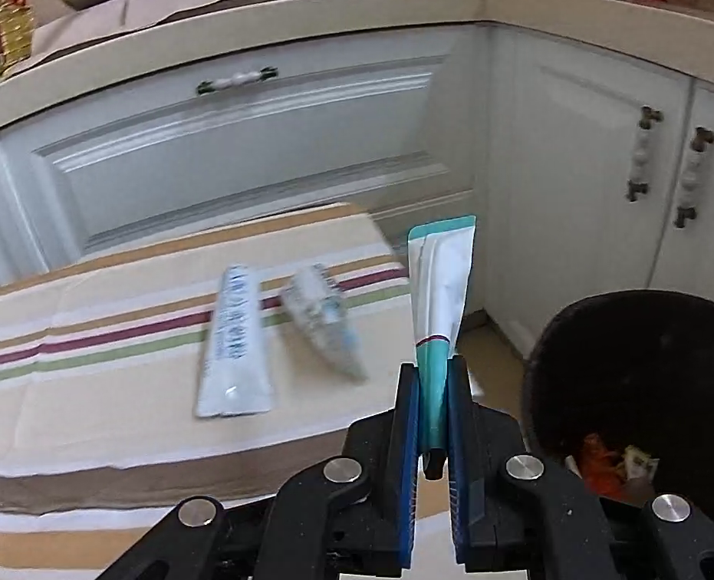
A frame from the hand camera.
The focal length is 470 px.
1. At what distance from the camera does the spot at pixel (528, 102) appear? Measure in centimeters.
approximately 65.4 cm
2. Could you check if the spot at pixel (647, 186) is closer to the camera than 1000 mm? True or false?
true
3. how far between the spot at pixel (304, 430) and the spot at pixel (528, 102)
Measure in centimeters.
approximately 62.4 cm
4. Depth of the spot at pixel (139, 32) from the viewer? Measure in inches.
approximately 20.4 in
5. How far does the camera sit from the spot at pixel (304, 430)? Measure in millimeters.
approximately 240 mm
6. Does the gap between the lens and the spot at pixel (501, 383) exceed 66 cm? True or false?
true
